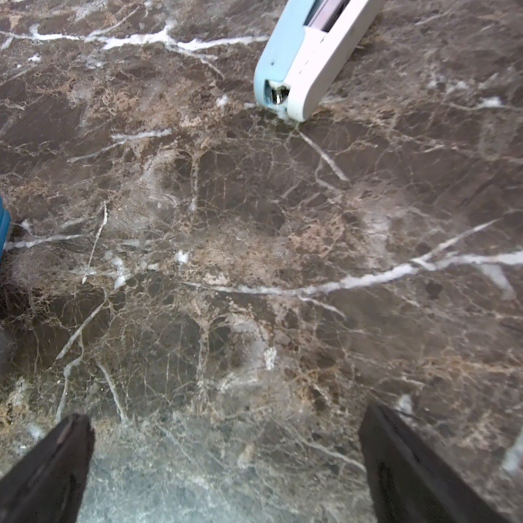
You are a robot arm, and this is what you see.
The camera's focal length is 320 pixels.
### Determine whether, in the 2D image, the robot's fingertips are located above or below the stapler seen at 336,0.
below

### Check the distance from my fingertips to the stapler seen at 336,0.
around 22.9 cm

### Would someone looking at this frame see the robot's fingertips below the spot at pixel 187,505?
no

